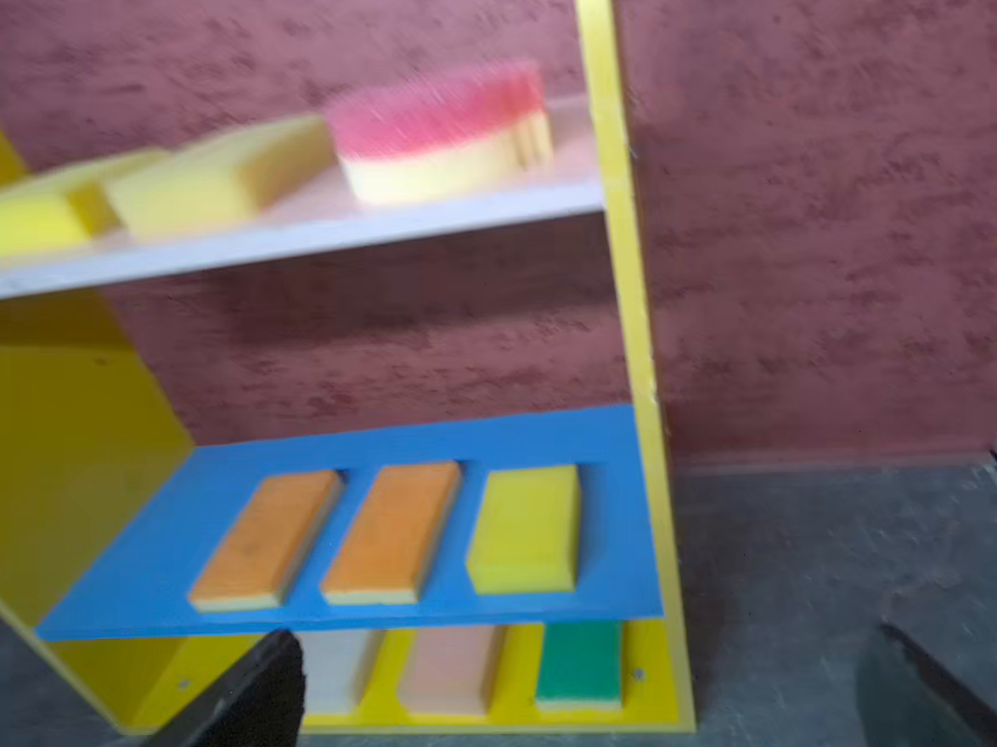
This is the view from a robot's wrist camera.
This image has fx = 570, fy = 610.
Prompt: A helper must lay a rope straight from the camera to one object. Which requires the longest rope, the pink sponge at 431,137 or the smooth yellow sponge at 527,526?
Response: the smooth yellow sponge

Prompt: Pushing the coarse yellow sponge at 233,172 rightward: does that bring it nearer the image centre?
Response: yes

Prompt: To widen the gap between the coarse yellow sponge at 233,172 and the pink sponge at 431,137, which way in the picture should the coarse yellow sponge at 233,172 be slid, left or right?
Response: left

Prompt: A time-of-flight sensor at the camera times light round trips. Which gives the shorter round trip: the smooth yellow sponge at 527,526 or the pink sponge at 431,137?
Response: the pink sponge

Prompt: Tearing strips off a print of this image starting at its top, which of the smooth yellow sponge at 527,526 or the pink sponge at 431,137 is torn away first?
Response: the pink sponge

